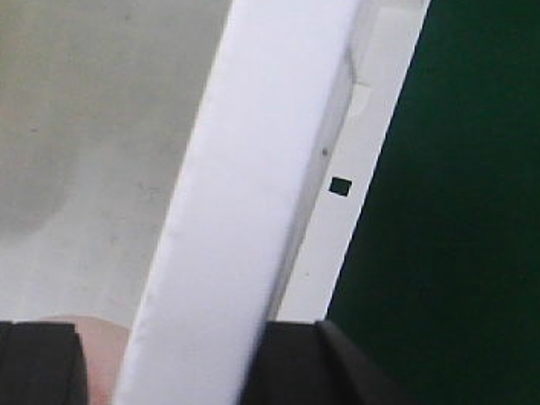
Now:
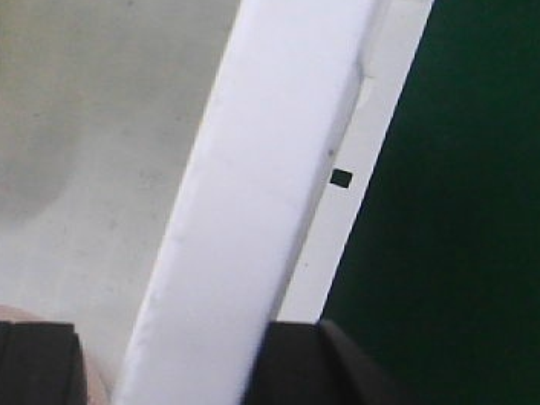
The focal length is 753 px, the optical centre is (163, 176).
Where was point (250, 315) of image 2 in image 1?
[246, 312]
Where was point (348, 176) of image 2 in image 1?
[346, 184]
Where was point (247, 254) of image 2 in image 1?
[241, 249]
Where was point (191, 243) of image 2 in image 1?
[187, 239]
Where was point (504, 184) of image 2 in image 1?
[499, 194]
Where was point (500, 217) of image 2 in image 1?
[497, 227]
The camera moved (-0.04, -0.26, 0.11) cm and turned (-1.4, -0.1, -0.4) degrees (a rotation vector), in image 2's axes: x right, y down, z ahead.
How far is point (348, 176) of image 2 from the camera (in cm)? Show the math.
Same point in image 1: (346, 184)
Lens distortion: small
Corrected for the turn = (346, 184) rotated by (1.4, 0.1, 0.4) degrees = (347, 167)
Parallax in y = 167 - 176 = -9 px, too small to triangulate
Depth by eye ~ 25.3 cm
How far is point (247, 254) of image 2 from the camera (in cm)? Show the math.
Same point in image 1: (241, 249)
Lens distortion: small
Corrected for the turn = (241, 249) rotated by (1.4, 0.1, 0.4) degrees = (242, 231)
Parallax in y = 231 - 254 = -23 px
Pixels from centre = 231 - 176 = 55 px
Depth = (focal length * move down - pixels from centre * move ahead) / parallax = (753 * (-0.26) - 55 * 0.11) / (-23) = (-195.78 - 6.05) / (-23) = -201.83 / (-23) = 8.8 cm
